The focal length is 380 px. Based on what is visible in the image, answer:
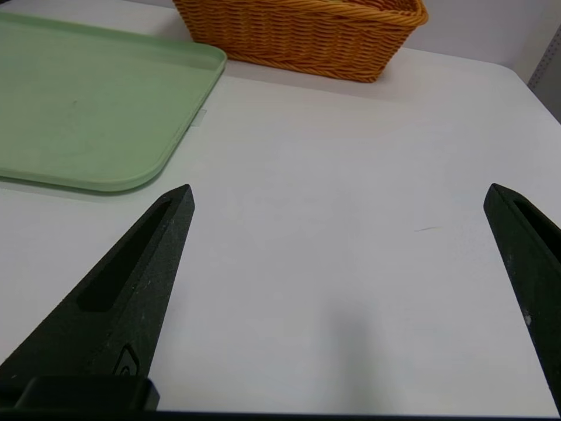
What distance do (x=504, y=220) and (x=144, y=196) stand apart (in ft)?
0.73

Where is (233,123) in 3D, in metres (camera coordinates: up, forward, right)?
(0.078, 0.345, -0.042)

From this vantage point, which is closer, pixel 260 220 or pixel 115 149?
pixel 260 220

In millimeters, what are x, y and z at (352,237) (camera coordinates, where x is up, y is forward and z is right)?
(-18, 254, 49)

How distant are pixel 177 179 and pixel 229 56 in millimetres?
238

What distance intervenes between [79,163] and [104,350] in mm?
245

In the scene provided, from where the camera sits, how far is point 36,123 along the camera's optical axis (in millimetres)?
308

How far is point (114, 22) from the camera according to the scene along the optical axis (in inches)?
19.33

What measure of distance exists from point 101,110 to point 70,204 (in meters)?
0.12

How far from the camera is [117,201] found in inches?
10.11

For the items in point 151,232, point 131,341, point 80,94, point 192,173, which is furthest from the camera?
point 80,94

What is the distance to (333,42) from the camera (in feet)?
1.35

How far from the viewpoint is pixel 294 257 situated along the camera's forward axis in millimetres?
235

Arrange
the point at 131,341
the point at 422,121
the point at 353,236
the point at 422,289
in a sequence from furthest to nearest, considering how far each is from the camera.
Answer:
1. the point at 422,121
2. the point at 353,236
3. the point at 422,289
4. the point at 131,341

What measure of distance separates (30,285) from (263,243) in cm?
12.6

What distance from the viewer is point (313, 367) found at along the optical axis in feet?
0.60

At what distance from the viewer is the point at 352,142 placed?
13.55 inches

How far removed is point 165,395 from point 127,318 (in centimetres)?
11.4

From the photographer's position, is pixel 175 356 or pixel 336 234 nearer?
pixel 175 356

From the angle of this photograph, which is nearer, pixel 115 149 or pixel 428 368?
pixel 428 368

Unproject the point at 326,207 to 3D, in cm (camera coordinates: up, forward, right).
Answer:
(0.2, 27.3, 3.4)

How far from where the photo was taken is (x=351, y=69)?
0.44 m

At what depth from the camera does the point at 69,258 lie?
22.0 centimetres
